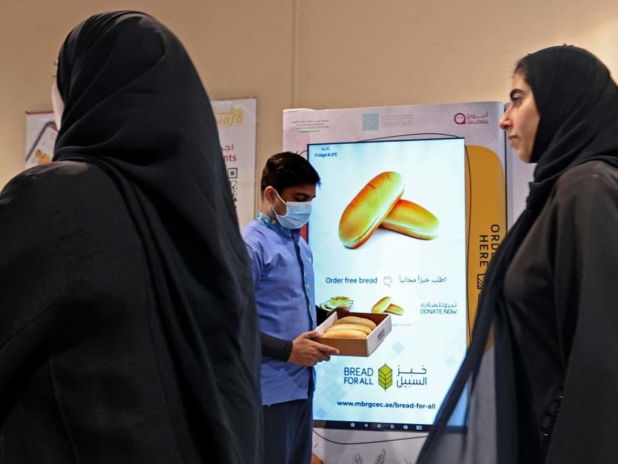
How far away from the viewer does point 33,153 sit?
4.19 metres

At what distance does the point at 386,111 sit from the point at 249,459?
8.89 ft

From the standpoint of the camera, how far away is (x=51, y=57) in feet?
13.9

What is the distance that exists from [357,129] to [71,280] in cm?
281

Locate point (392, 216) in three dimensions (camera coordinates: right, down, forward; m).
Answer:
(0.42, -0.08, 3.48)

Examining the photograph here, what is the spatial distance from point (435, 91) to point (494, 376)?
2.45m

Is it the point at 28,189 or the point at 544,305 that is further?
the point at 544,305

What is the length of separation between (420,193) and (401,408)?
1059 millimetres

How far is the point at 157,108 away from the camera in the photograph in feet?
3.10

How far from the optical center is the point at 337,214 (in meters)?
3.53

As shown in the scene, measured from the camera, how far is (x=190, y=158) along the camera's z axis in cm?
95

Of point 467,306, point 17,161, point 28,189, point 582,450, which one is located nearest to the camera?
point 28,189

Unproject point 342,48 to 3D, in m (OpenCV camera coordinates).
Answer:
(0.18, -1.01, 3.81)

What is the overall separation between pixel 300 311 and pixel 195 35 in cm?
206

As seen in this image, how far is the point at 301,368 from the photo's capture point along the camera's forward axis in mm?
2629

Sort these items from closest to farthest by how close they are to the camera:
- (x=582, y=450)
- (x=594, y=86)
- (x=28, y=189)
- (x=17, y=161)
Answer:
(x=28, y=189) → (x=582, y=450) → (x=594, y=86) → (x=17, y=161)

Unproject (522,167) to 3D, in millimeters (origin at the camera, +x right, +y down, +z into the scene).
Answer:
(1036, -311, 3375)

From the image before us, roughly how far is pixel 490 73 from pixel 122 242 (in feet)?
10.1

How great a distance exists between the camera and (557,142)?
1524 mm

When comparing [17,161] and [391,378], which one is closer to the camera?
[391,378]

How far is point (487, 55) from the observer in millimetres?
3619

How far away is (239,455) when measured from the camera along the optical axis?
3.16 ft
